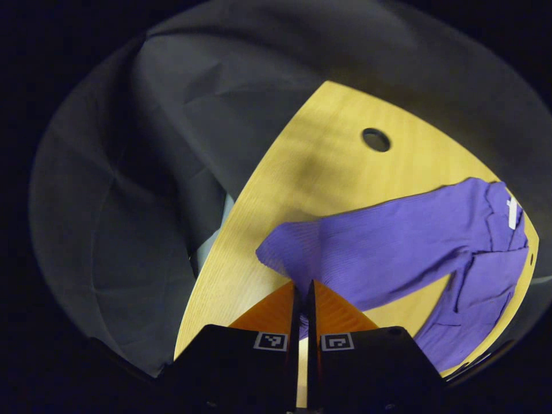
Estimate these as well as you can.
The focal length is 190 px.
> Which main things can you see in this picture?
A gripper, purple clothing, a wooden table and dark fabric
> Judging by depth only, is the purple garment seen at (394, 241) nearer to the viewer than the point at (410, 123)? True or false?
true
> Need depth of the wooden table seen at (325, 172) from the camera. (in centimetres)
25.8 cm or so.
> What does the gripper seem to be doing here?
It seems to be handling or folding a purple garment on a table.
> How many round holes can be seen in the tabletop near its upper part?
One hole
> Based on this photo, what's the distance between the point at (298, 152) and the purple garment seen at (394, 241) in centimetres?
Close to 20.4 cm.
